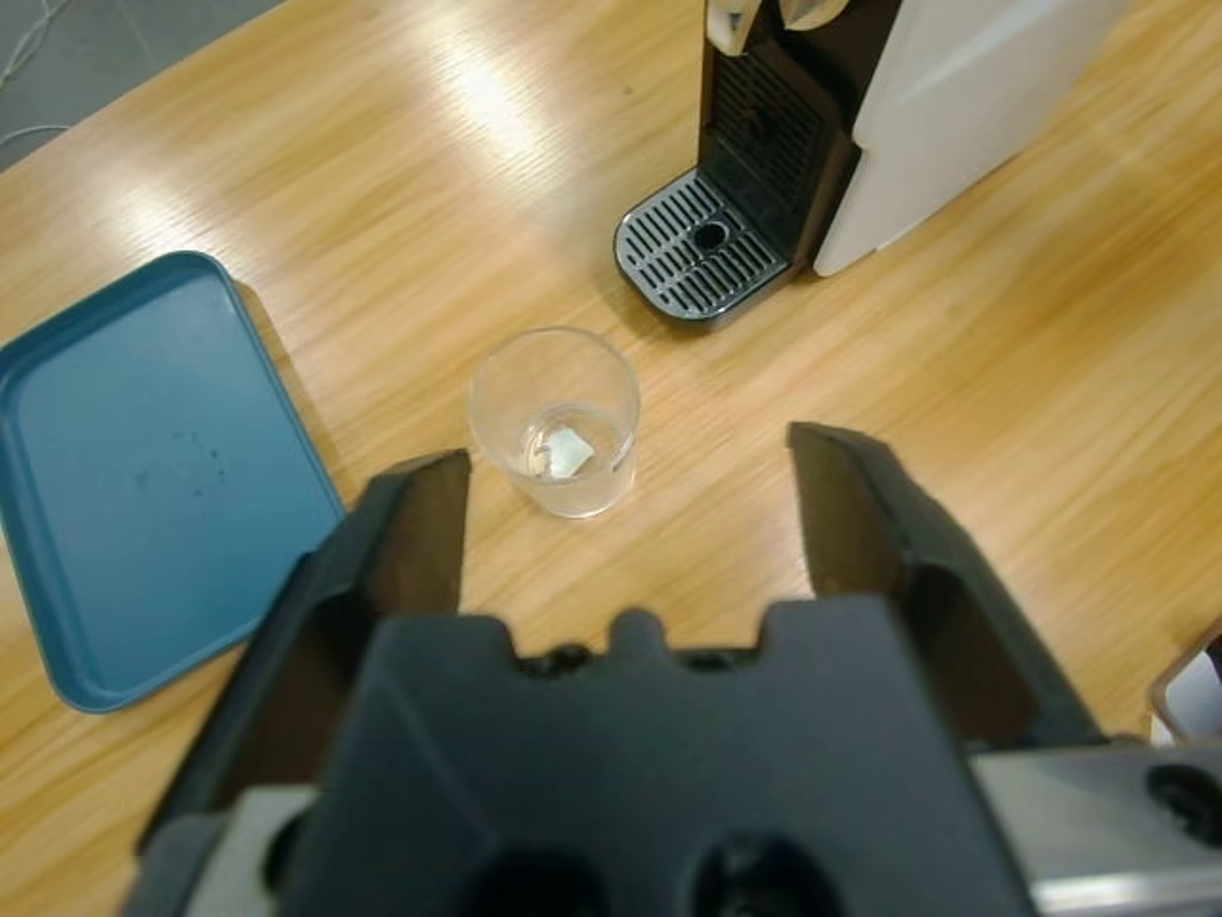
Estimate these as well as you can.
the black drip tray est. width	0.083 metres
